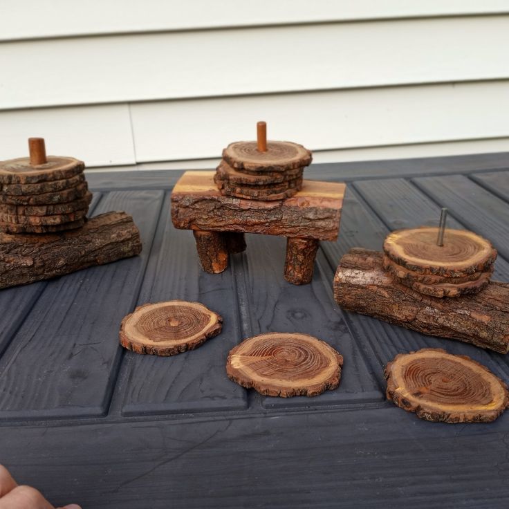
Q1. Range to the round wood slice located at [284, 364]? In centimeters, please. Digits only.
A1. 74.0

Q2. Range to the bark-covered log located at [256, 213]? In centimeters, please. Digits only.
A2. 87.1

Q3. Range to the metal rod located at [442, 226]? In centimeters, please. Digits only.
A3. 80.6

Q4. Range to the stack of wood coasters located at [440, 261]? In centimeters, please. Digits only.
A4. 78.2

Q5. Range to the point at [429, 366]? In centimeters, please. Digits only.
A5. 73.7

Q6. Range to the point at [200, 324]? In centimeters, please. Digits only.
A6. 80.5

